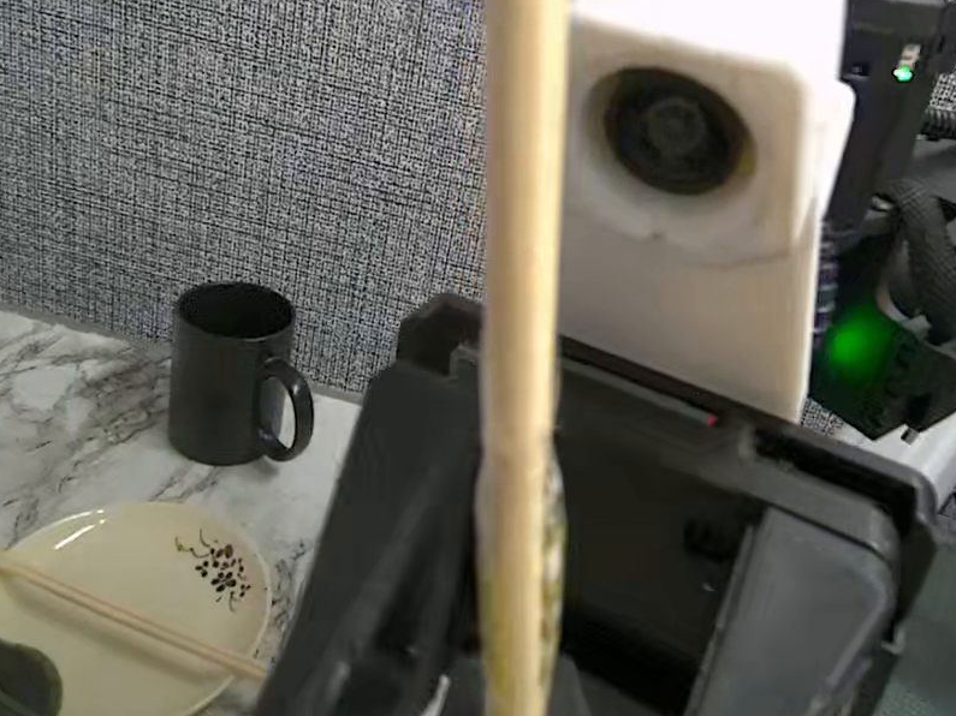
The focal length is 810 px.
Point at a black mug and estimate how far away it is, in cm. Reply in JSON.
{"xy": [223, 373], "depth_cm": 52.6}
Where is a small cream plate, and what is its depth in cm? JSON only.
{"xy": [71, 679], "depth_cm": 39.1}
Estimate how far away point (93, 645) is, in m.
0.407
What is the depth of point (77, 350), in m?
0.626
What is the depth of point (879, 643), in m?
0.112
